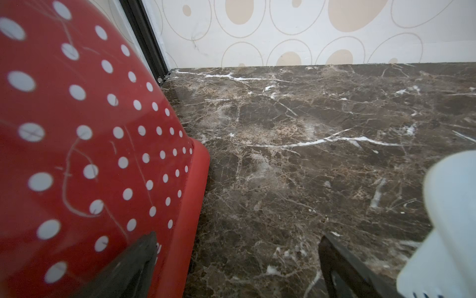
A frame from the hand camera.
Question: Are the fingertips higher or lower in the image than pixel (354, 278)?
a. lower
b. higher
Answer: b.

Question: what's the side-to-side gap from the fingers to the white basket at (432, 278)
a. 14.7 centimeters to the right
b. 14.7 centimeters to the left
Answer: a.

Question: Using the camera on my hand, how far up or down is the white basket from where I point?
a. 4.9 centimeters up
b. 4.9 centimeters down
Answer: b.

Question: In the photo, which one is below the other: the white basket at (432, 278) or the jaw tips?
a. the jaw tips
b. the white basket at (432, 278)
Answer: b.

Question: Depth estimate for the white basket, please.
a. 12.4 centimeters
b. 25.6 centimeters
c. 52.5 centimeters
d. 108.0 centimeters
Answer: a.

